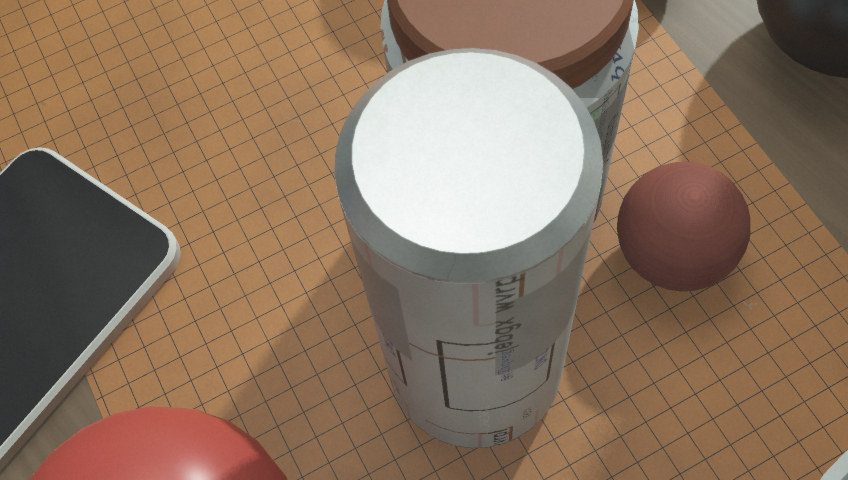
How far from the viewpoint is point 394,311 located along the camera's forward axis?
22.0 centimetres

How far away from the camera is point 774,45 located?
365 mm

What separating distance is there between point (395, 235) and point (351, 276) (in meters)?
0.14

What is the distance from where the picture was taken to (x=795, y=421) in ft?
1.00

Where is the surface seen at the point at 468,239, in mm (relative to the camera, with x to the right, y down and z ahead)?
(8, 0, 190)

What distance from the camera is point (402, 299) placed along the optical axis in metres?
0.21

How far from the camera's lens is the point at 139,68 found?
0.38 metres

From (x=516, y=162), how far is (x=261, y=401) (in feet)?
0.51

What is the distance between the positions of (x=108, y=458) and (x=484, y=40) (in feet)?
0.44

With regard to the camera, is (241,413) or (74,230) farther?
(74,230)

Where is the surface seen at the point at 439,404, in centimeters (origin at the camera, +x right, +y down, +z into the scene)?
(0.4, 4.3, 26.9)

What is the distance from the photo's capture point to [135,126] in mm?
365

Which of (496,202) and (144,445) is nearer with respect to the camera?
(496,202)

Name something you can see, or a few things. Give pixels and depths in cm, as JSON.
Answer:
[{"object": "ball", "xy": [683, 226], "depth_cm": 29.4}]

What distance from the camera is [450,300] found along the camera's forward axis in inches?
7.86

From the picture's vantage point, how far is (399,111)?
0.665 feet

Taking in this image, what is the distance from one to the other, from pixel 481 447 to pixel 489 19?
131 millimetres

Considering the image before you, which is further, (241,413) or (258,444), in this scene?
(241,413)
